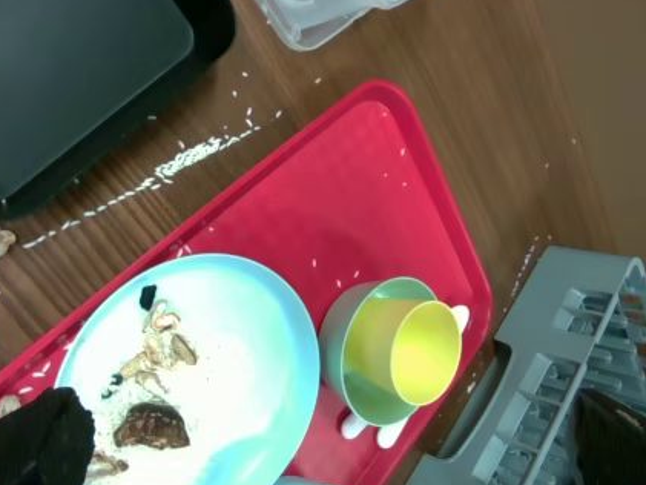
Give me the depth of the surface at (145, 448). (in meters)
=> about 0.310 m
Give me the depth of the surface at (72, 45). (in meters)
=> about 0.282 m
Give me the depth of the surface at (528, 40). (in meters)
=> about 0.574 m
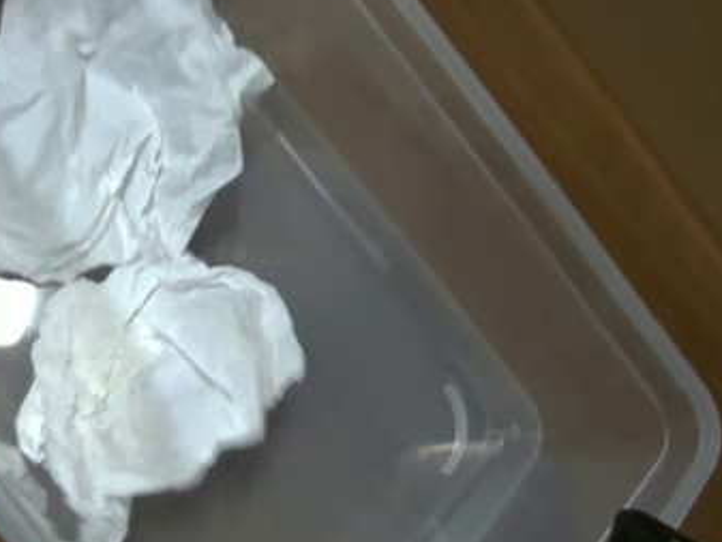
Give me the depth of the surface at (615, 309). (in meters)
=> about 0.242 m
Give me the depth of the surface at (331, 303). (in meters)
=> about 0.303 m
Give me the depth of the surface at (708, 166). (in meters)
=> about 0.432 m
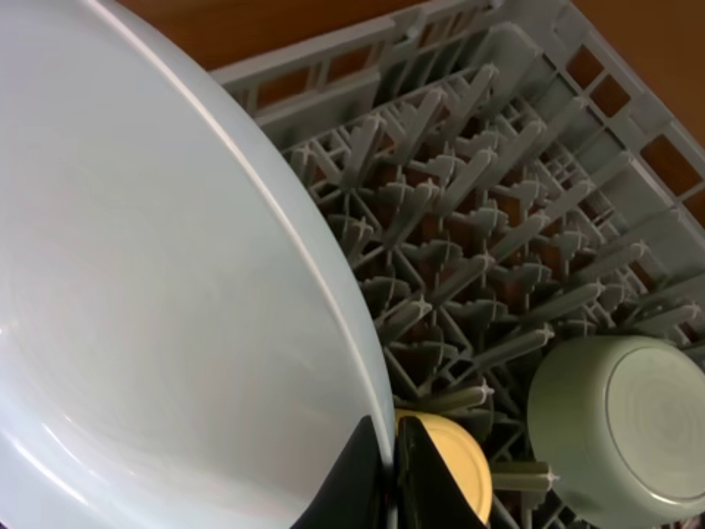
Give me the depth of the surface at (207, 272). (in meters)
=> about 0.088 m
Give me the depth of the surface at (199, 149). (in meters)
=> about 0.073 m
Give me the depth of the surface at (448, 190). (in meters)
=> about 0.342 m
